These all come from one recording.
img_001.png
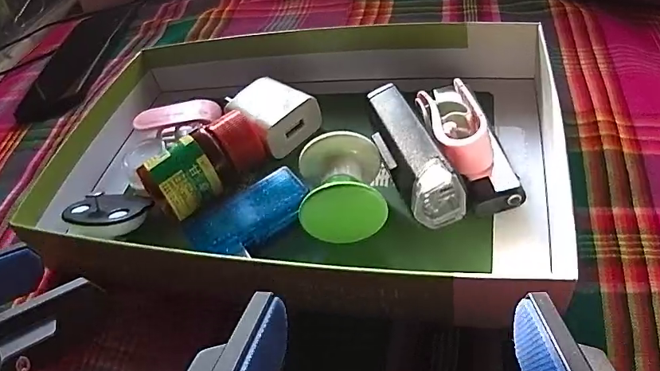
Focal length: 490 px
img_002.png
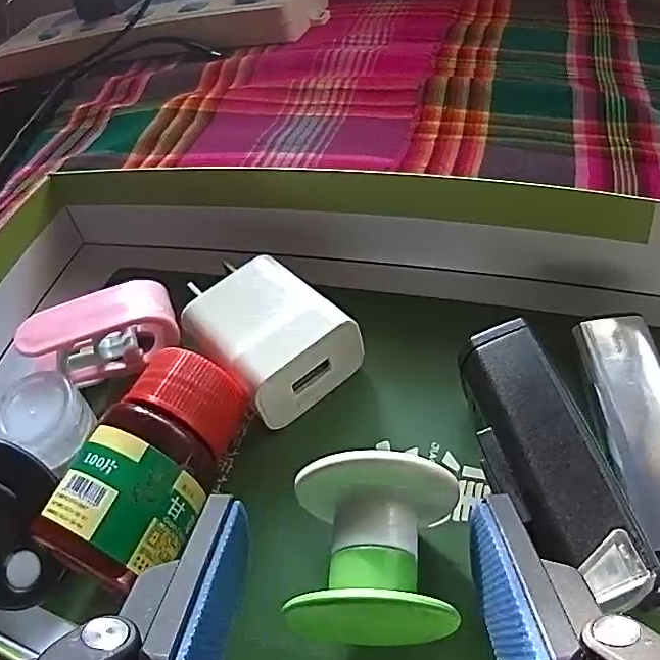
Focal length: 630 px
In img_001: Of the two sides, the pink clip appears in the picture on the right.
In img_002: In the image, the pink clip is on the left.
